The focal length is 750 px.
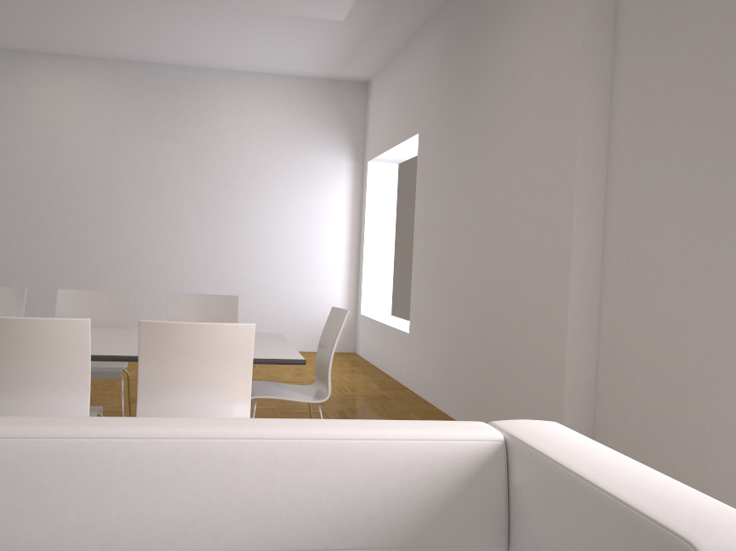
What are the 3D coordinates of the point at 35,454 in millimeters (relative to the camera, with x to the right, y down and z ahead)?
(-634, 342, 1426)

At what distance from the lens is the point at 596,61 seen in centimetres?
414

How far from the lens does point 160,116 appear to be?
9204mm

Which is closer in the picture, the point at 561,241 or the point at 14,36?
the point at 561,241

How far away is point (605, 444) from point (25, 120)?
25.2 ft

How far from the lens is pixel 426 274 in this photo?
6808 mm

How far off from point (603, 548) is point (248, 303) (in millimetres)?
8473

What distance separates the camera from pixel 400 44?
314 inches

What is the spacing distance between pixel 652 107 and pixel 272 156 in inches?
249

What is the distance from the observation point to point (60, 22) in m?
7.66

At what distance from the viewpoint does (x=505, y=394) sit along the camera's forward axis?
4.94 metres

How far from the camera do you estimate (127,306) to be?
496cm

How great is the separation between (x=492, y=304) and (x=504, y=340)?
327 mm

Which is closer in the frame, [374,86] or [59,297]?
[59,297]

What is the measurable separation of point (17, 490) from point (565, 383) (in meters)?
3.26

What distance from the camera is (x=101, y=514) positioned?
1432 millimetres

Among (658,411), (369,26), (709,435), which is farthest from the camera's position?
(369,26)

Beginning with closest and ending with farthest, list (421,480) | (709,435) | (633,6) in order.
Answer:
(421,480), (709,435), (633,6)

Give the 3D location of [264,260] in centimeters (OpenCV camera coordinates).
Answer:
(-131, -19, 952)

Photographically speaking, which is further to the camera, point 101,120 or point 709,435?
point 101,120

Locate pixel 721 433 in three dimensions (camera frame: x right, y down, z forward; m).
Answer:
(1.47, 0.66, 3.18)

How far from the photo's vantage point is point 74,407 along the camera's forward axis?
3065 millimetres

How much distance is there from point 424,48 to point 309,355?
4018mm
